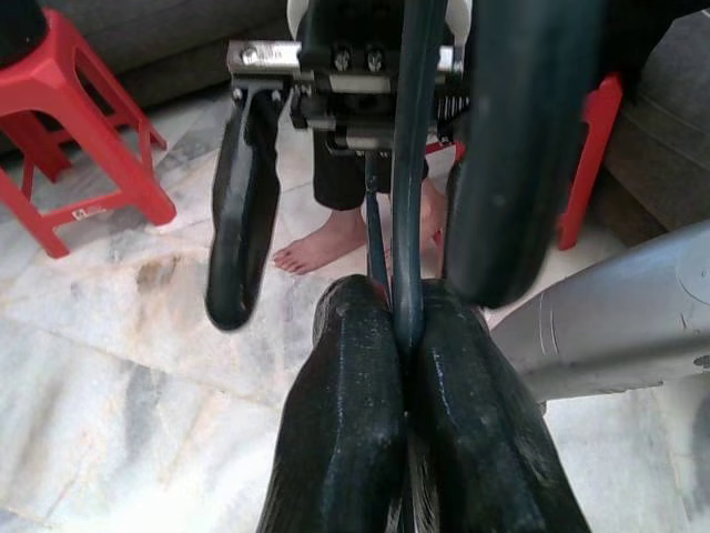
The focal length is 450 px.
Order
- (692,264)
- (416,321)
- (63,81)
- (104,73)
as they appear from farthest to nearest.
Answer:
(104,73)
(63,81)
(692,264)
(416,321)

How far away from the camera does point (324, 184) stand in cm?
89.5

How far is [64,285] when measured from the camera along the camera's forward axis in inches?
42.63

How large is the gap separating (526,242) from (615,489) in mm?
859

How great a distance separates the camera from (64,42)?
3.108 feet

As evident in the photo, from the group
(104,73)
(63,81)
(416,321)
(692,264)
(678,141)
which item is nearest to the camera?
(416,321)

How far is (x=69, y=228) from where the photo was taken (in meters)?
1.18

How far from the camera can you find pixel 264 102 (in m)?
0.15

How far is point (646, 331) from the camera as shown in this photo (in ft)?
0.89

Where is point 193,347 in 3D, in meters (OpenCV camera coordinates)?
(-0.355, 0.179, 0.973)

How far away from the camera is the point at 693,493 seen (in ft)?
2.40

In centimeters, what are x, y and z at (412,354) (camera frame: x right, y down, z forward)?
(0.9, 1.5, 7.4)

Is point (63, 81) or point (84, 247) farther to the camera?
point (84, 247)

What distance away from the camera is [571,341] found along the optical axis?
31.2 cm

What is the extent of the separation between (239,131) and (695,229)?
0.27 metres

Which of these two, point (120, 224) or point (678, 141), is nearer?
point (678, 141)

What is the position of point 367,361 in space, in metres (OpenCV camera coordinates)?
(0.001, 0.014, 0.065)

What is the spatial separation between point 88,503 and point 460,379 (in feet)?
3.37

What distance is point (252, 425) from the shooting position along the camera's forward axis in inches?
34.67

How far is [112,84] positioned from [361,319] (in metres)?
1.31

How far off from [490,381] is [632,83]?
836mm

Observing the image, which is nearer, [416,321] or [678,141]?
[416,321]

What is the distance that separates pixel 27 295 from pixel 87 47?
1.987ft
